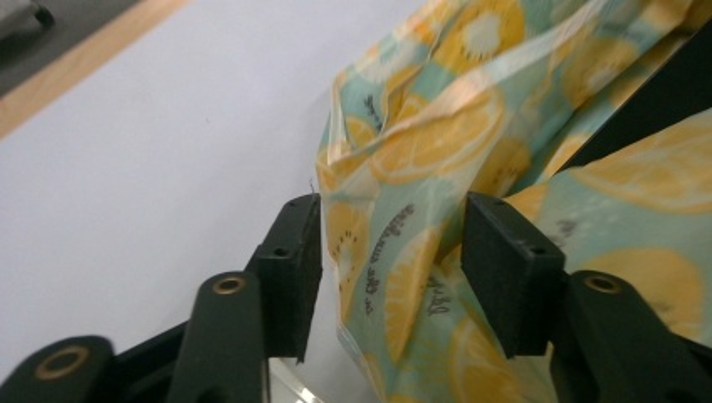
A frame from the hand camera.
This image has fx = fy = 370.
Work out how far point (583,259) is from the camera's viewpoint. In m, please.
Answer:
0.086 meters
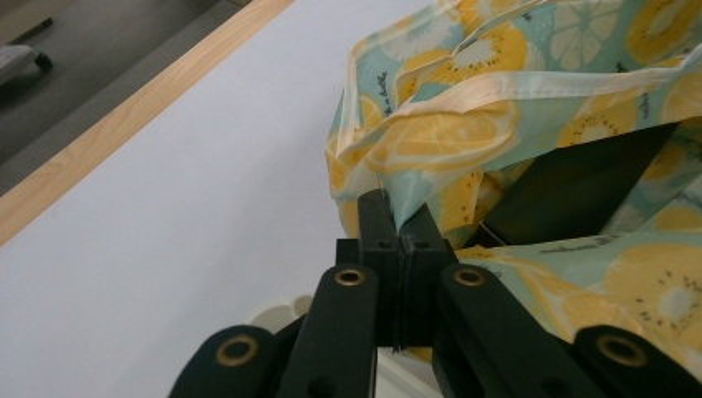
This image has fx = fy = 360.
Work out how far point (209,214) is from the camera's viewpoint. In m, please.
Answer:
0.277 meters
